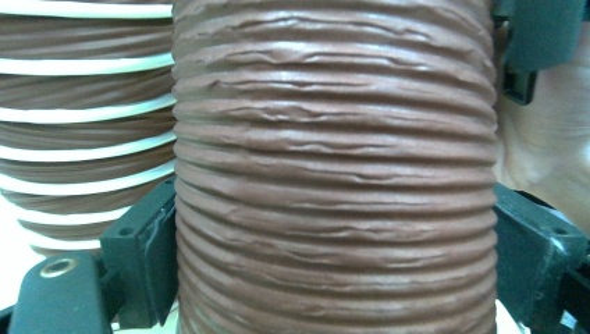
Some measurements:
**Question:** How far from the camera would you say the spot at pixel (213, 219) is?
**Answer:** About 59 mm.

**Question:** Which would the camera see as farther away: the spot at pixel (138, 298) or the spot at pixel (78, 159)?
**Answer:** The spot at pixel (78, 159).

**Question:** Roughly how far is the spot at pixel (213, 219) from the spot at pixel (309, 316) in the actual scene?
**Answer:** About 25 mm.

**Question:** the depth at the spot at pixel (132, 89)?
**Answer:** About 103 mm.

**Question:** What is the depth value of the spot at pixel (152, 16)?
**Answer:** About 97 mm.

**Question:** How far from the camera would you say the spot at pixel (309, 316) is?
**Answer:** About 52 mm.

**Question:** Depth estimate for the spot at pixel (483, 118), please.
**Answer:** About 61 mm.

